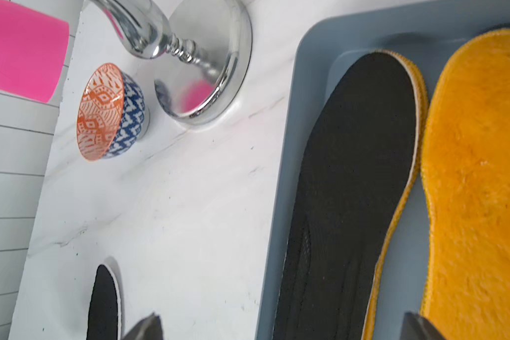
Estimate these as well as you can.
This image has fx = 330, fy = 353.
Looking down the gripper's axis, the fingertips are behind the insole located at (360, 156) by 5.6 in.
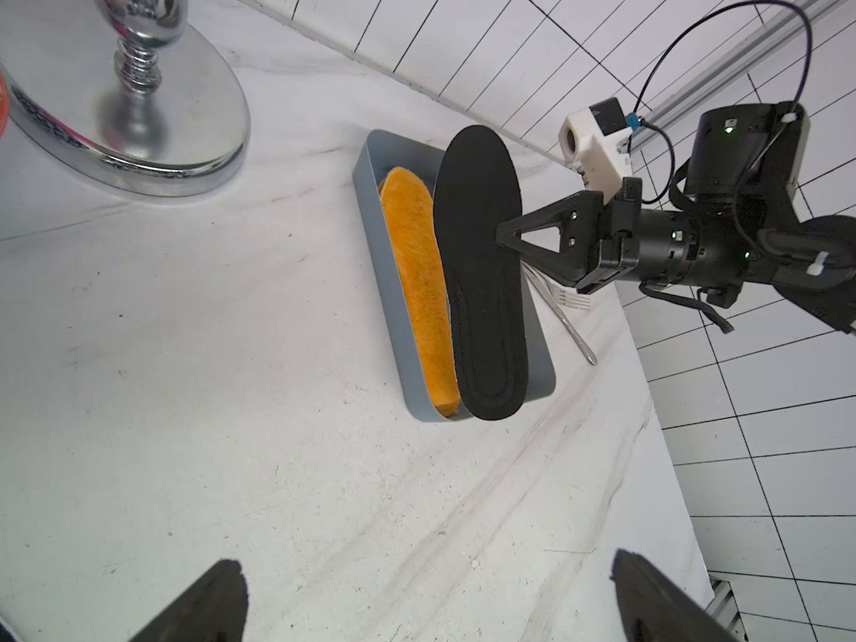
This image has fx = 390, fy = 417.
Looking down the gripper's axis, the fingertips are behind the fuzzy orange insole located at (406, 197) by 13.9 in.
